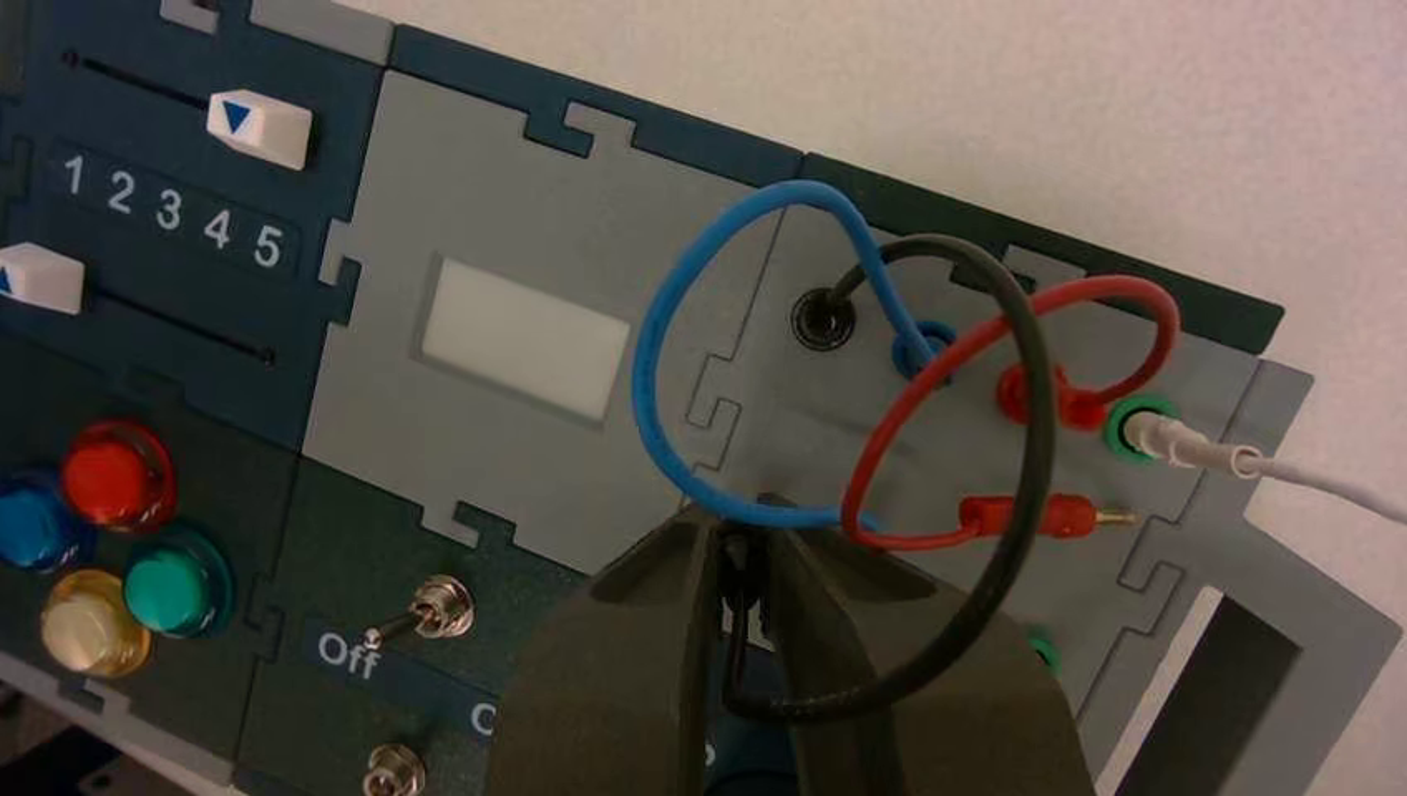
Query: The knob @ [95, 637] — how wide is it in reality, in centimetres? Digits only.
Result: 2.4
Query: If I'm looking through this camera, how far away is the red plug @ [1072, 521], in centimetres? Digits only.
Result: 14.1
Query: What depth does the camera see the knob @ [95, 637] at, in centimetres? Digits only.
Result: 19.4
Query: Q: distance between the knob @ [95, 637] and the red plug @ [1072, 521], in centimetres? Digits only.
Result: 25.2
